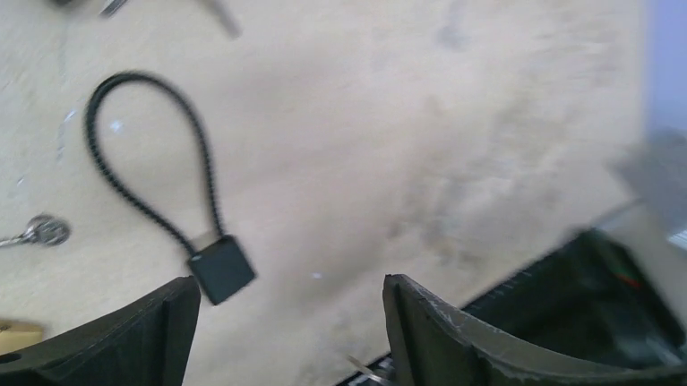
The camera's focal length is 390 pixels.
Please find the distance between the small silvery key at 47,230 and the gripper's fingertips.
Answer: About 14.3cm
